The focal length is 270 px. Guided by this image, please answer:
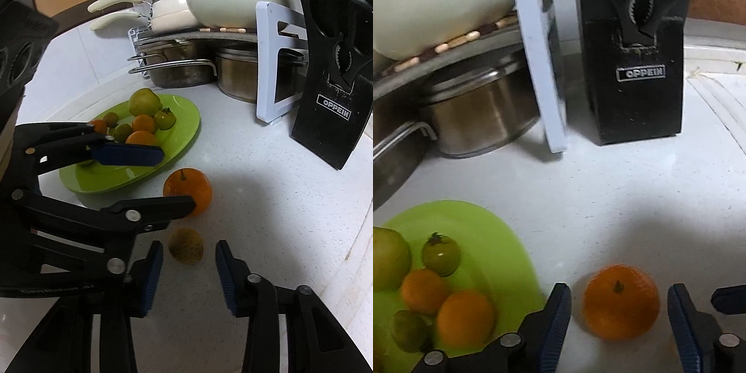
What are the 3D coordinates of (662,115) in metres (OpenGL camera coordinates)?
(0.092, 0.068, -0.229)

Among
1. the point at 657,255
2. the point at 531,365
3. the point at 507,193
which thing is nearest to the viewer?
the point at 531,365

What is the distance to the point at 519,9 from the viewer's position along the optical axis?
0.145m

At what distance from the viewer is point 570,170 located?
23.8 centimetres

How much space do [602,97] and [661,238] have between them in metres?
0.129

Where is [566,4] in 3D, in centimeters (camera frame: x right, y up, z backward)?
(-0.6, 26.1, -32.2)

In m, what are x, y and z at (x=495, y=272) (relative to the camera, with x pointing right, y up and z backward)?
(-0.043, -0.053, -0.163)

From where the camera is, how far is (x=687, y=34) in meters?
0.334

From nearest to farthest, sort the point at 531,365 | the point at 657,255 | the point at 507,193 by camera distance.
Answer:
the point at 531,365 < the point at 657,255 < the point at 507,193

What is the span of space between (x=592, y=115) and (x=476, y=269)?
0.685 ft

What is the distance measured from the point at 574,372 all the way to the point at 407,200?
24.9 centimetres

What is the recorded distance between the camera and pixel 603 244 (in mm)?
176

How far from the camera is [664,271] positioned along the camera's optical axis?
0.151 m

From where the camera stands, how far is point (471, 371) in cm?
6.4

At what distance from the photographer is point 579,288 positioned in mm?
157

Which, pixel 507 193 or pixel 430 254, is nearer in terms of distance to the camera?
pixel 430 254

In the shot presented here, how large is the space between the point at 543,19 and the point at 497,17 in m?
0.052

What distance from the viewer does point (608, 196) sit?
0.206 m

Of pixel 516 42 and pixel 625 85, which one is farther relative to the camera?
pixel 625 85

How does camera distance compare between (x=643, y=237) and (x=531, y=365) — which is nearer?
(x=531, y=365)

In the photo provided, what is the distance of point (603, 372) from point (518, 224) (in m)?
0.125

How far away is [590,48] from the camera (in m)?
0.199

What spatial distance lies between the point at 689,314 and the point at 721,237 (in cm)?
10.2
